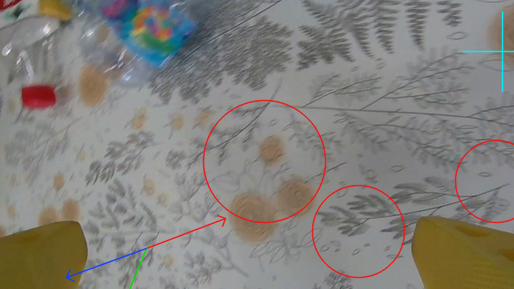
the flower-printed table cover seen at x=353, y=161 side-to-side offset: 3 inches right
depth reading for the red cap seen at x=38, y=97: 13 inches
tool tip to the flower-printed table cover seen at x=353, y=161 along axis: 5 inches
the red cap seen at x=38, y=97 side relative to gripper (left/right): left
